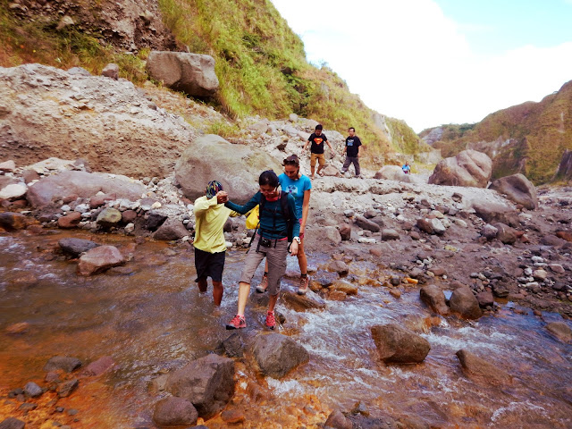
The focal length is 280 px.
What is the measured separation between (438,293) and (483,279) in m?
1.90

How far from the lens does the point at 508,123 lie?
158 ft

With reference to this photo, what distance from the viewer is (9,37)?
8.81m

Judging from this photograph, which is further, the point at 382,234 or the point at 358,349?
the point at 382,234

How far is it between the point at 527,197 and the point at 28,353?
1815cm

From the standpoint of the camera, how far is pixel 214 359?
2676 millimetres

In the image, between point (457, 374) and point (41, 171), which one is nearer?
point (457, 374)

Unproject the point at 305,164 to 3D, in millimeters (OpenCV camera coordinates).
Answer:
(854, -2245, 12656)

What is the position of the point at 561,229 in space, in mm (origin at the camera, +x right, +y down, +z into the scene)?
(10041, 537, 10367)

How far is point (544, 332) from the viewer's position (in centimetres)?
433

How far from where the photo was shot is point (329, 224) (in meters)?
8.30

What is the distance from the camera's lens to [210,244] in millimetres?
3781

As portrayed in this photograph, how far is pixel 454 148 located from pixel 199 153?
56985 millimetres

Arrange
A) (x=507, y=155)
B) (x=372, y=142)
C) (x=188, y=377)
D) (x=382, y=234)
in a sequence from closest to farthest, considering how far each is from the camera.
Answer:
1. (x=188, y=377)
2. (x=382, y=234)
3. (x=372, y=142)
4. (x=507, y=155)

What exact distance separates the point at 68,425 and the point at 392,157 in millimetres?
24949

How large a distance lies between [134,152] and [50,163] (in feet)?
6.65

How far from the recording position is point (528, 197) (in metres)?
13.8

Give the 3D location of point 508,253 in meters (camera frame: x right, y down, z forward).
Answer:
(5.70, 1.00, 7.31)

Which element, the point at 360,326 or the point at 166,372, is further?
the point at 360,326

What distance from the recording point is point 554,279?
584 centimetres

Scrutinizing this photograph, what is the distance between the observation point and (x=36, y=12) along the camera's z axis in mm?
9547

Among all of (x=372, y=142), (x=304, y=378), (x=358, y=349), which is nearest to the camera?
(x=304, y=378)

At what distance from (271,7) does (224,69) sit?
1299cm
